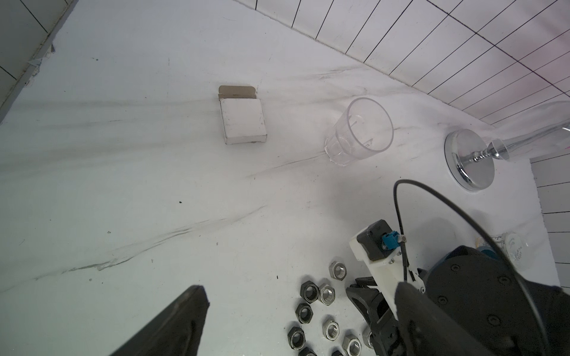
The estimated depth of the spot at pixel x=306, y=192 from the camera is 32.9 cm.
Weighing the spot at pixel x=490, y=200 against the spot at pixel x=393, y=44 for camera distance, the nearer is the spot at pixel x=393, y=44.
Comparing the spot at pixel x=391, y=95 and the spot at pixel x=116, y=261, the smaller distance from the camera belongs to the spot at pixel x=116, y=261.
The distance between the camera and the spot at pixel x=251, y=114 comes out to 30.6 cm.
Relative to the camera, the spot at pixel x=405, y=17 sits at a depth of 38.3 cm.
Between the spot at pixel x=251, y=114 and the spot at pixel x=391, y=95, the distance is 34.1 cm.
